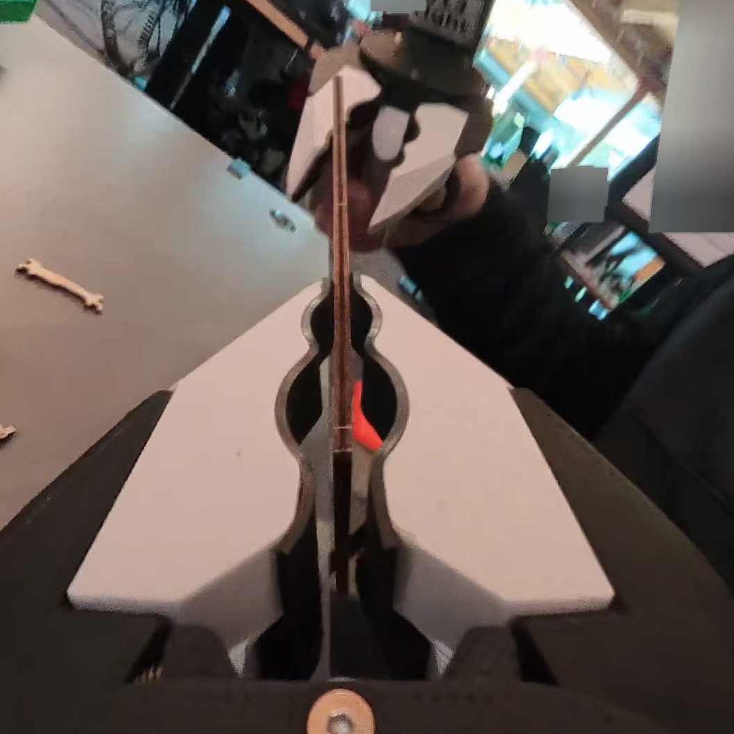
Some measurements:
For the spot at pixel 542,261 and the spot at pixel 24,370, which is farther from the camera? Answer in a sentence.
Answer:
The spot at pixel 542,261 is further.
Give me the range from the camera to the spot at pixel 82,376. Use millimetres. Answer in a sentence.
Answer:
That's 266 millimeters.
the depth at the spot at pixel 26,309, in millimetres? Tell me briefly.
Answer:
Roughly 271 millimeters.
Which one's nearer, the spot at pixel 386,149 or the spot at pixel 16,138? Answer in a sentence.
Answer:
The spot at pixel 386,149 is closer to the camera.
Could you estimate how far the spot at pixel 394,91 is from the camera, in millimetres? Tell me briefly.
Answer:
Depth: 291 millimeters.
